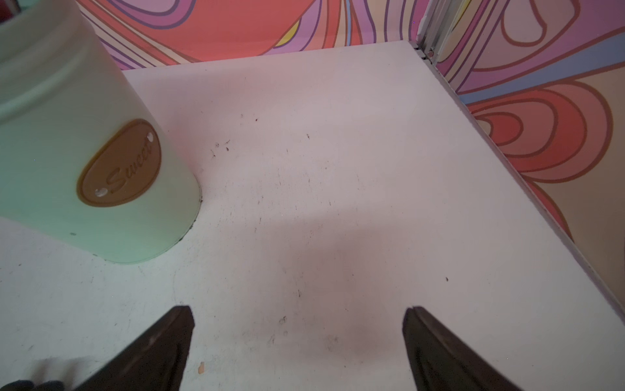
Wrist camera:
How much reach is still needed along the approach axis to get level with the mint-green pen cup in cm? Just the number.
5.4
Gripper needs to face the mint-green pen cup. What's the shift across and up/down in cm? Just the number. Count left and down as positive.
(12.1, -3.6)
